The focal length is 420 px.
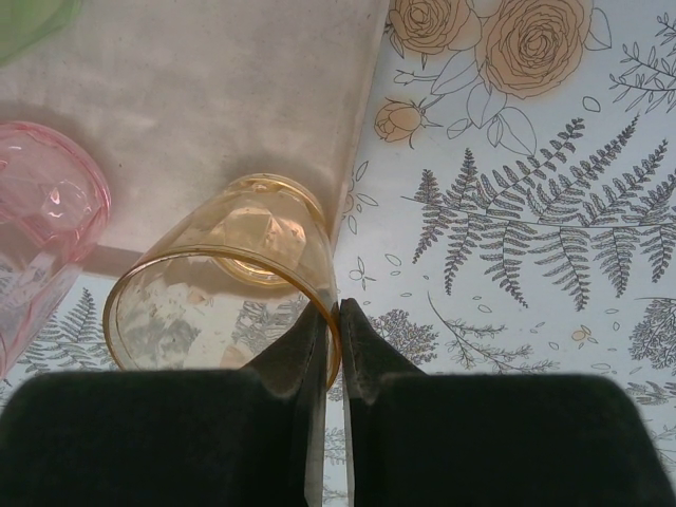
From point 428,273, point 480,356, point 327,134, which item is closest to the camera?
point 327,134

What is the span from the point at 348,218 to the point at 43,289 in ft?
0.399

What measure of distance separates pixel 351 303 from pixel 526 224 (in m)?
0.109

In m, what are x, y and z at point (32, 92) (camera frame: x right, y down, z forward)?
(-0.125, -0.065, 0.167)

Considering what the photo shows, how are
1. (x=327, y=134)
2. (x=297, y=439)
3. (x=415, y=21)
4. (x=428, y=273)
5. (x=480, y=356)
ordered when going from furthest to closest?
1. (x=480, y=356)
2. (x=428, y=273)
3. (x=327, y=134)
4. (x=415, y=21)
5. (x=297, y=439)

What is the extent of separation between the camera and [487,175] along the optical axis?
183 millimetres

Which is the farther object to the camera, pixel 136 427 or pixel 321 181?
pixel 321 181

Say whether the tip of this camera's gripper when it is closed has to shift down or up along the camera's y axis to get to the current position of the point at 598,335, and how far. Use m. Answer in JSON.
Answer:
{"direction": "down", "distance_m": 0.028}

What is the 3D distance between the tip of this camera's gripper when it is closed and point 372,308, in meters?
0.080

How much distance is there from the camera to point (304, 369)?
0.082 metres

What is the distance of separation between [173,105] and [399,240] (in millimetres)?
116

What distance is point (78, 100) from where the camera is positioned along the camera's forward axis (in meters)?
0.168

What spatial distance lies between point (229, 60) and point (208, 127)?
0.094 feet

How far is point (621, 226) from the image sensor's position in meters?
0.194

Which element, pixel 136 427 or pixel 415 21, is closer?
pixel 136 427

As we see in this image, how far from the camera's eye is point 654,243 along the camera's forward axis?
19.8 cm

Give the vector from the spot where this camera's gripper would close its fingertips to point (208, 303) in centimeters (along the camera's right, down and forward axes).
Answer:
(-5.2, 0.2, 2.1)

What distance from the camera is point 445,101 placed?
167mm

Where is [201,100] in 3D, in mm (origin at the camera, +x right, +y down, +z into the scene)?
(-56, -61, 167)

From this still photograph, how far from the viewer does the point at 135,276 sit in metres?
0.125

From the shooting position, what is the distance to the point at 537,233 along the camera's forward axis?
0.649 feet

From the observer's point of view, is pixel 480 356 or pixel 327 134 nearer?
pixel 327 134

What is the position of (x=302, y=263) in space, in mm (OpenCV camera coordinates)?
(-11, 4, 127)

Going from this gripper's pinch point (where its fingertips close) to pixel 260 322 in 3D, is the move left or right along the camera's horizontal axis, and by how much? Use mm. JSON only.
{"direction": "left", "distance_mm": 33}

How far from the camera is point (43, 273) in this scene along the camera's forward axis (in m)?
0.137

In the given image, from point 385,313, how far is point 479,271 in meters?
0.054

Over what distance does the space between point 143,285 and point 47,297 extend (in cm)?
3.5
